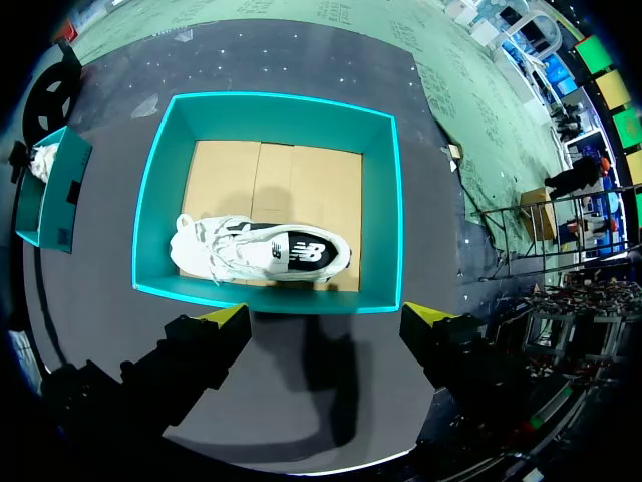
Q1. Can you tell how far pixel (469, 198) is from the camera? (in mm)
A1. 1511 mm

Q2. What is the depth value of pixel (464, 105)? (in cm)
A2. 173 cm

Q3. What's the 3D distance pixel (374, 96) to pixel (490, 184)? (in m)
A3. 1.40 m

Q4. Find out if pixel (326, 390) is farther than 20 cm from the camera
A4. yes

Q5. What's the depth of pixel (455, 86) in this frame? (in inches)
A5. 69 in

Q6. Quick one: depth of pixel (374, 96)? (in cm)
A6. 138 cm

